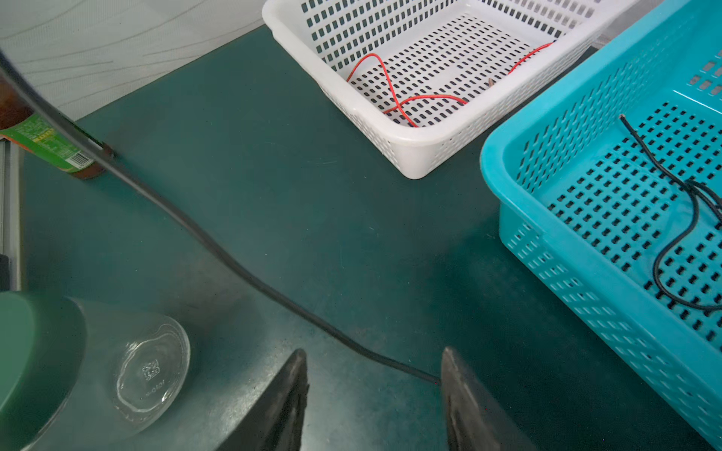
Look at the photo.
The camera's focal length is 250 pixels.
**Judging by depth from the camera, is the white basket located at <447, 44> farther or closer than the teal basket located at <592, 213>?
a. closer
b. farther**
b.

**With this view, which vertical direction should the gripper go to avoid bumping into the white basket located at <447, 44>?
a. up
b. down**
b.

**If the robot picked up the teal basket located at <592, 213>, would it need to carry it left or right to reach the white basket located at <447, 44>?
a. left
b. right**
a.

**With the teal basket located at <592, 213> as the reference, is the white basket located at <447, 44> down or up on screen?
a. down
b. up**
b.

